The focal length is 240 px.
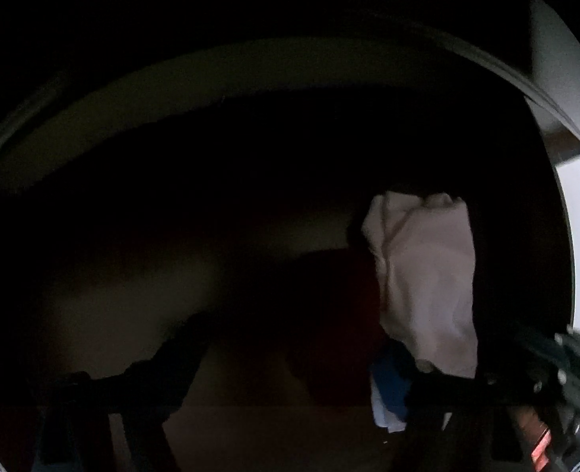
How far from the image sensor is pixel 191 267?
99 mm

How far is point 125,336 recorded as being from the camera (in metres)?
0.09

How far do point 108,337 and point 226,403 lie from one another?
0.07 meters

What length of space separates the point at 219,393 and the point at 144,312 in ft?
0.17

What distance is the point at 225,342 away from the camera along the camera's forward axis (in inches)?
3.84

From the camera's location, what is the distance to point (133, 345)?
0.296ft

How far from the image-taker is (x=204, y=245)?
101mm

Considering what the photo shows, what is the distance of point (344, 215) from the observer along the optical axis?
0.11 metres

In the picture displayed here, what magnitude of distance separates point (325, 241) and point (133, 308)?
96 millimetres

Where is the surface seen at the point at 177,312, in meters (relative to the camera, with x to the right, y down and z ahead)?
(-0.050, 0.033, 0.096)

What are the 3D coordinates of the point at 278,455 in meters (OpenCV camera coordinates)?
(-0.005, 0.117, 0.091)

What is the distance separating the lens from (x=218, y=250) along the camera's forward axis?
101 mm

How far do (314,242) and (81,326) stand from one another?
0.13m

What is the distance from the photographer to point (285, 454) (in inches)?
3.60

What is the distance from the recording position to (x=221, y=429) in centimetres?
9.0

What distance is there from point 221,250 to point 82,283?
0.08m

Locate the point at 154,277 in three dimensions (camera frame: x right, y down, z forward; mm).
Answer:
(-61, 18, 96)

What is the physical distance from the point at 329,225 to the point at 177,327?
8.4 centimetres
